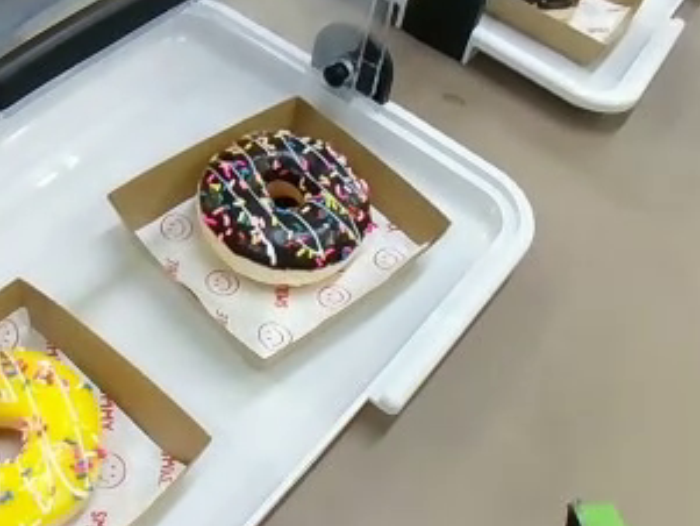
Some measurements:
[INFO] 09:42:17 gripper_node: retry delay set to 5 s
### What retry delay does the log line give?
The retry delay is 5 s.

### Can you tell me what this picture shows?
Two iced donuts with sprinkles, one dark and one yellow, sit in paper-lined cardboard trays on a white surface, with part of another tray visible at the top right.

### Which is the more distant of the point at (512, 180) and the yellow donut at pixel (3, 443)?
The point at (512, 180) is further.

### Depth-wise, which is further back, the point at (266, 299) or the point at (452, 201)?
The point at (452, 201) lies farther out.

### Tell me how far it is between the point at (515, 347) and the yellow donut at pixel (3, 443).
27.6cm

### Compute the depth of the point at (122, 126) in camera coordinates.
50.3cm or so.

